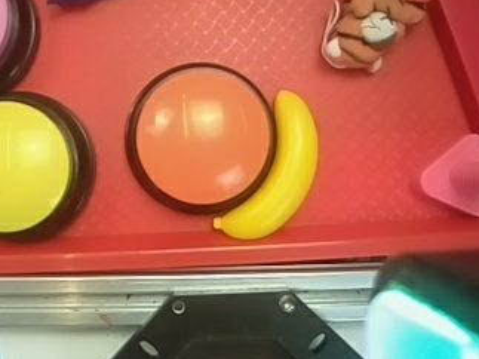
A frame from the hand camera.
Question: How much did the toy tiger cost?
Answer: Can't tell from the photo.

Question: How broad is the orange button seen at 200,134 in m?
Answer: About 0.081 metres.

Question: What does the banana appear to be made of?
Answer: It appears to be made of smooth plastic.

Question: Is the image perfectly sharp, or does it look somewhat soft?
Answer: The image looks somewhat soft and lacks fine detail.

